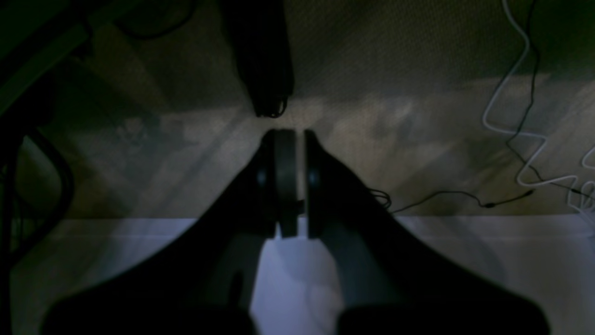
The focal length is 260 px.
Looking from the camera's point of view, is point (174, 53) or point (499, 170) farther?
point (499, 170)

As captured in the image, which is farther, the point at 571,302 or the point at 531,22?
the point at 571,302

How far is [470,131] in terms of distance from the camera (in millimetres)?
687

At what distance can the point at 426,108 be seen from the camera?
2.085ft

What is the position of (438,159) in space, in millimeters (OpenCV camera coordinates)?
(428, -25, 775)

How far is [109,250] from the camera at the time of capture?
1.177m

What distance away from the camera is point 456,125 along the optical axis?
2.206ft

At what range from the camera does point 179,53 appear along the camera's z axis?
0.563 m

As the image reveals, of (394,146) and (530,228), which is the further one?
(530,228)

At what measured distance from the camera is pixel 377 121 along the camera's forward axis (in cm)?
67.5

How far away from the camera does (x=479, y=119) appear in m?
0.656

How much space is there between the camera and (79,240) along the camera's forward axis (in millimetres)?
1208

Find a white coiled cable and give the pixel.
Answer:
(485,118)

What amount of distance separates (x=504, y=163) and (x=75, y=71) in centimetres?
120.0

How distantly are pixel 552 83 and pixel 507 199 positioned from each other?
497 mm

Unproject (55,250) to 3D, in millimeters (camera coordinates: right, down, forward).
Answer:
(-1154, 393, 1194)

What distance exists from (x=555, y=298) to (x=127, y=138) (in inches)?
60.28

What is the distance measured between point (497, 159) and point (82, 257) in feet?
5.607
